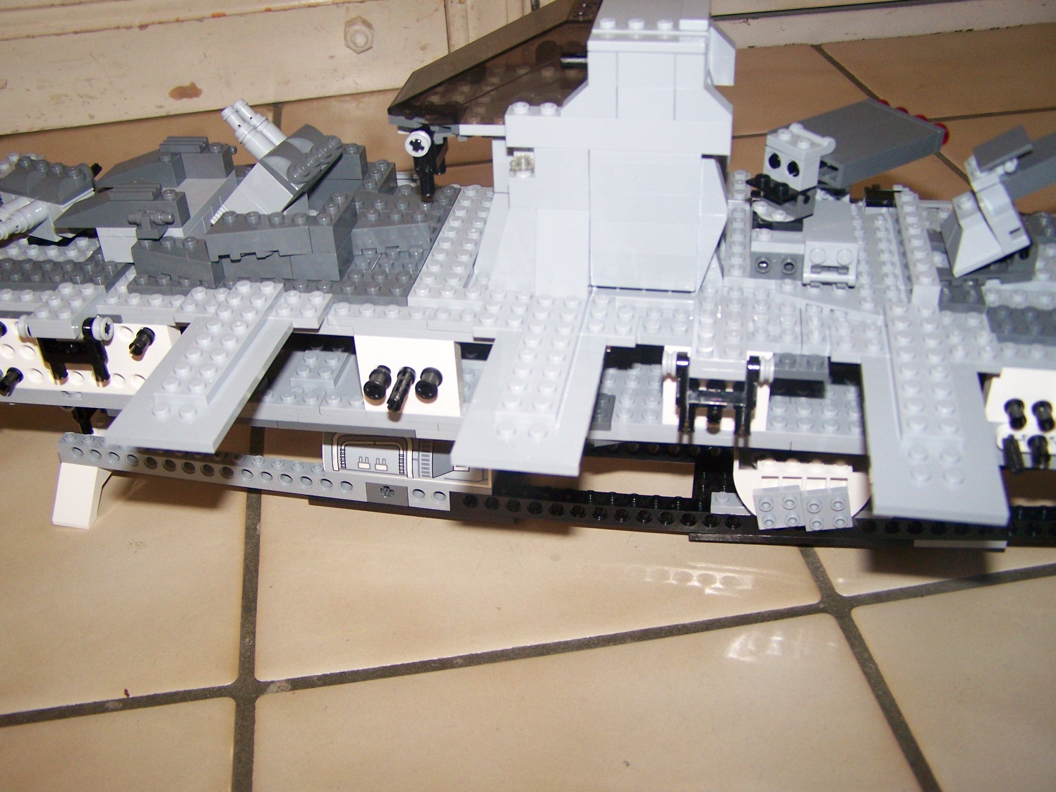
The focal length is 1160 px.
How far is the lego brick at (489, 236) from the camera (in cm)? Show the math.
Edges: (503, 192), (480, 277)
Physical span ≈ 2.8 cm
Apparent span = √((503 − 480)² + (277 − 192)²) = 88 px
Distance from the camera = focal length × physical span ÷ apparent span = 1160 × 2.8 ÷ 88 = 36.9 cm
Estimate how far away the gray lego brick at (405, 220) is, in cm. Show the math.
Edges: (354, 196), (459, 191)
Physical span ≈ 3.6 cm
Apparent span = √((459 − 354)² + (196 − 191)²) = 105 px
Distance from the camera = focal length × physical span ÷ apparent span = 1160 × 3.6 ÷ 105 = 39.8 cm
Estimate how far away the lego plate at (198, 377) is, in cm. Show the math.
Edges: (279, 284), (150, 447)
Physical span ≈ 6.0 cm
Apparent span = √((279 − 150)² + (447 − 284)²) = 208 px
Distance from the camera = focal length × physical span ÷ apparent span = 1160 × 6.0 ÷ 208 = 33.5 cm
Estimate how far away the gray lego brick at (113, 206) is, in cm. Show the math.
Edges: (57, 218), (189, 216)
Physical span ≈ 4.5 cm
Apparent span = √((189 − 57)² + (218 − 216)²) = 132 px
Distance from the camera = focal length × physical span ÷ apparent span = 1160 × 4.5 ÷ 132 = 39.5 cm
